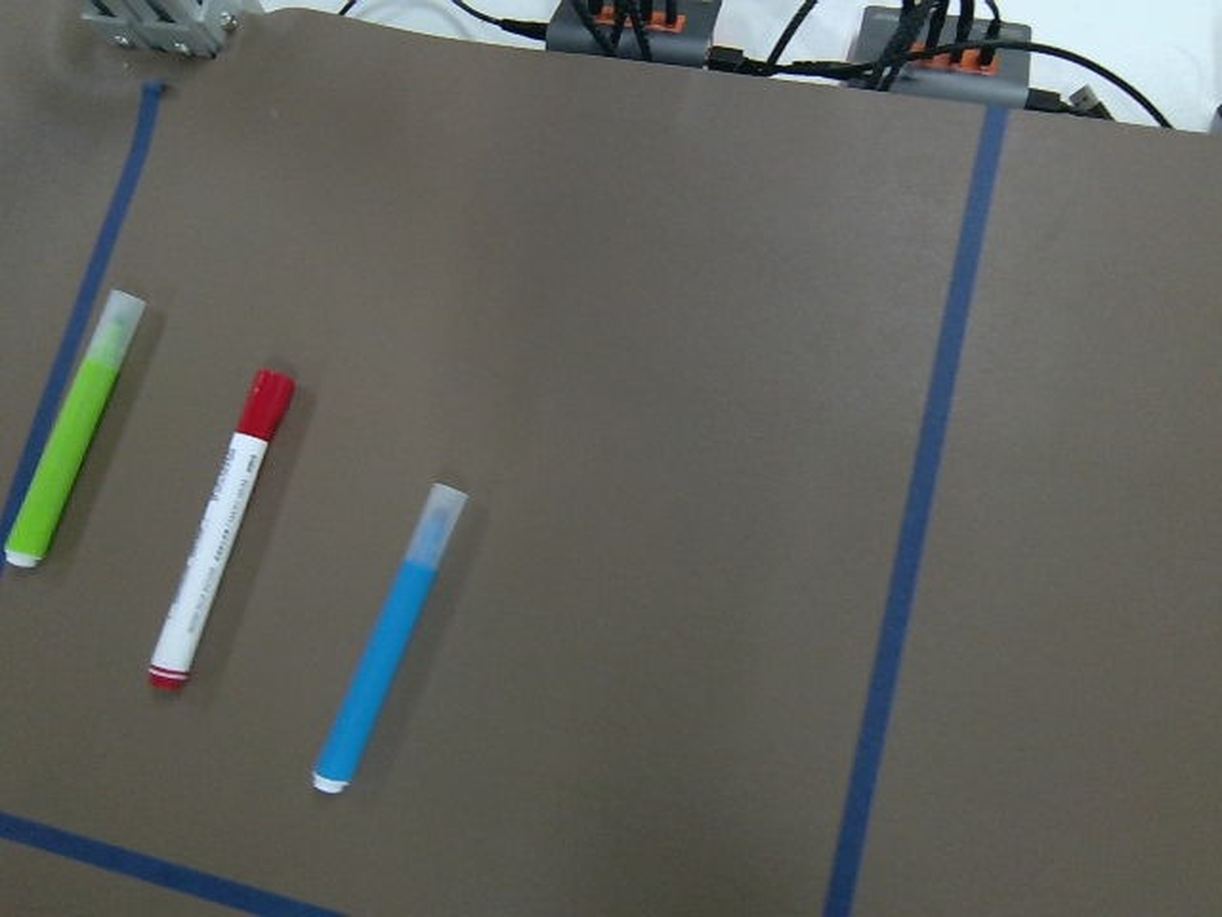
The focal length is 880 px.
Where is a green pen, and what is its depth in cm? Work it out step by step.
Pixel: (86, 400)
Edge pixels: (18, 566), (129, 294)
Span in pixels = √((129 − 18)² + (566 − 294)²) = 294 px
True span ≈ 13.4 cm
Depth = focal length × true span / span in pixels = 880 × 13.4 / 294 = 40.1 cm
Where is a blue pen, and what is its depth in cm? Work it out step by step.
Pixel: (337, 765)
Edge pixels: (326, 791), (452, 489)
Span in pixels = √((452 − 326)² + (791 − 489)²) = 327 px
True span ≈ 13.2 cm
Depth = focal length × true span / span in pixels = 880 × 13.2 / 327 = 35.5 cm
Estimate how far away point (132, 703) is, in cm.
38.6
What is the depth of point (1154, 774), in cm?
33.5
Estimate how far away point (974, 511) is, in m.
0.362
